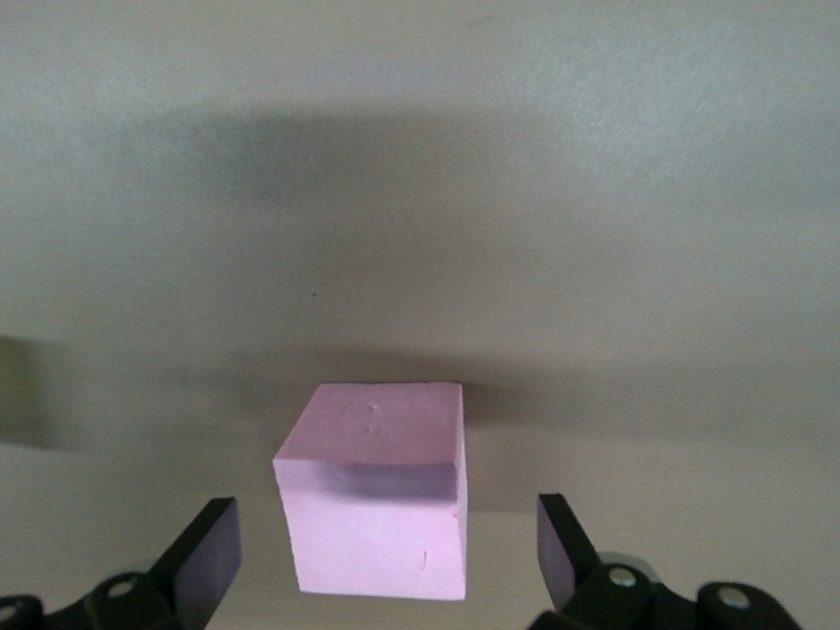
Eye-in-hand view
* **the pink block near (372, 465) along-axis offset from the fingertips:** 5 mm.
